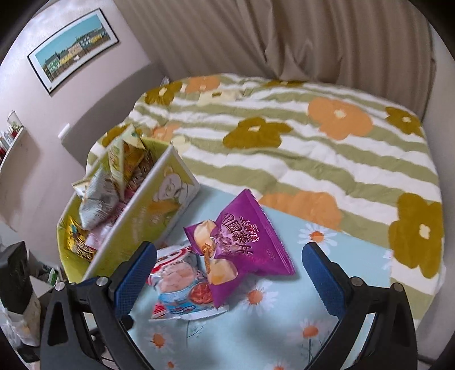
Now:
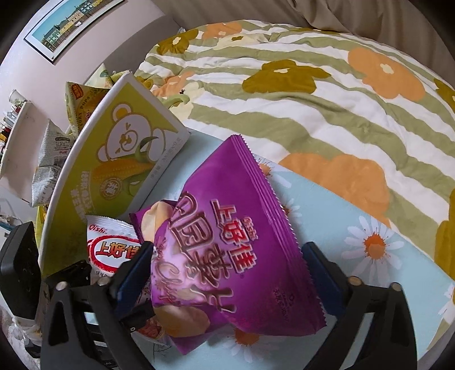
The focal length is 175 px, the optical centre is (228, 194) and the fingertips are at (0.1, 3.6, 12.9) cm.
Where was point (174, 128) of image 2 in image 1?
[192, 182]
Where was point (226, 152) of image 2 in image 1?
[243, 197]
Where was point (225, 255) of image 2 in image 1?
[247, 235]
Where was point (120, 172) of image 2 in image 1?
[162, 209]
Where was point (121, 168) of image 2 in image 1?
[163, 206]
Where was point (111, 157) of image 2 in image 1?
[159, 199]
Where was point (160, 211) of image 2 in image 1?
[211, 223]
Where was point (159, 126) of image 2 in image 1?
[185, 181]
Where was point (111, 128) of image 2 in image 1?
[162, 181]
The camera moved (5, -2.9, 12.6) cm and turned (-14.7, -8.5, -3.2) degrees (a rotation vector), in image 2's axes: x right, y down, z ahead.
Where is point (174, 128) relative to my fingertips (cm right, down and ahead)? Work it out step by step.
In image 1: (192, 182)
Lens distortion: too large to triangulate
Depth ≈ 19.1 cm
Right of the camera ≈ -6.4 cm
Down from the camera ≈ -7.9 cm
From the fingertips = (right, down, depth) − fingertips = (-6.4, -7.9, 19.1) − (0.1, 3.6, 12.9) = (-6.5, -11.5, 6.2) cm
Between the fingers? no
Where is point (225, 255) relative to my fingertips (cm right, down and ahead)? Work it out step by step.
In image 1: (247, 235)
Lens distortion: small
Corrected for the turn = (247, 235) rotated by (14.7, 8.5, 3.2) degrees = (272, 192)
Parallax in y = 192 − 255 = -63 px
Pixels from centre = 192 − 194 = -2 px
Depth = (focal length × move down − pixels from centre × move ahead) / parallax = (175 × (-2.9) − (-2) × 12.6) / (-63) = (-507.5 − (-25.2)) / (-63) = -482.3 / (-63) = 7.7 cm
Right of the camera = (x − centre x) × depth / focal length = (225 − 228) × 7.7 / 175 = -0.1 cm
Down from the camera = (y − centre y) × depth / focal length = (255 − 194) × 7.7 / 175 = 2.7 cm
From the fingertips = (right, down, depth) − fingertips = (-0.1, 2.7, 7.7) − (0.1, 3.6, 12.9) = (-0.2, -0.9, -5.2) cm
Between the fingers? no
